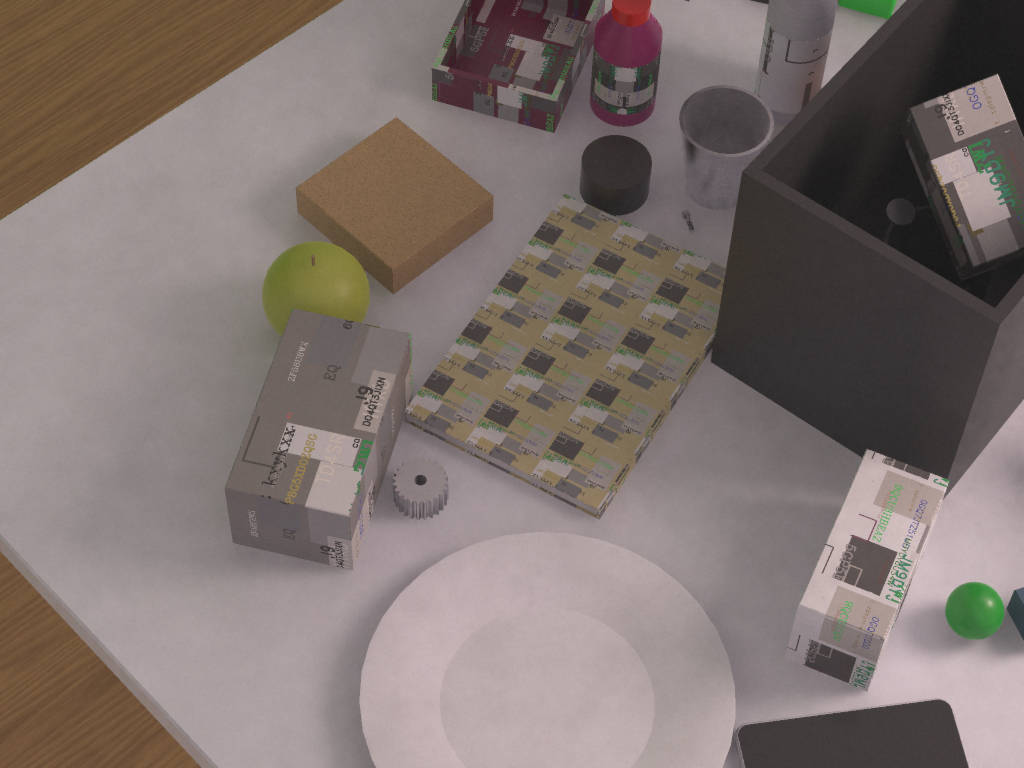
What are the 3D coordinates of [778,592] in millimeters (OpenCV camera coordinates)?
(186, 145, 1580)

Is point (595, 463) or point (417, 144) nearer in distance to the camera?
point (595, 463)

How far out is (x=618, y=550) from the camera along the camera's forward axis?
1.577 metres

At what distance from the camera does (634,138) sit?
71.42 inches

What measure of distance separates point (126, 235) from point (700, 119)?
17.82 inches

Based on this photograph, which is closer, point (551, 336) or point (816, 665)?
point (816, 665)

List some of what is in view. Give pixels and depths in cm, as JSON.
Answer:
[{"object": "coin", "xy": [900, 212], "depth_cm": 163.8}, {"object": "box", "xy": [971, 173], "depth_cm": 154.3}]

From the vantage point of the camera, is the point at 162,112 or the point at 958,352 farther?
the point at 162,112

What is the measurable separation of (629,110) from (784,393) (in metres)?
0.290

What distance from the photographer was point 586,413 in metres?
1.646

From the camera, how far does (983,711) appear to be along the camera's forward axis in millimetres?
1532

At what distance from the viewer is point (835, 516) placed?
161.7 centimetres

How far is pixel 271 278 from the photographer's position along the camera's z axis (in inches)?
64.96

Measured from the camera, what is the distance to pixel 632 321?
5.559 ft

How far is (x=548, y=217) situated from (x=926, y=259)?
11.38 inches

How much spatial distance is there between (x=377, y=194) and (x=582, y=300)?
0.586ft

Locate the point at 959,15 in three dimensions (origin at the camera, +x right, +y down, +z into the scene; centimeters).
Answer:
(33.6, -27.6, 170.0)

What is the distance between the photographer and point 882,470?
1.549 metres
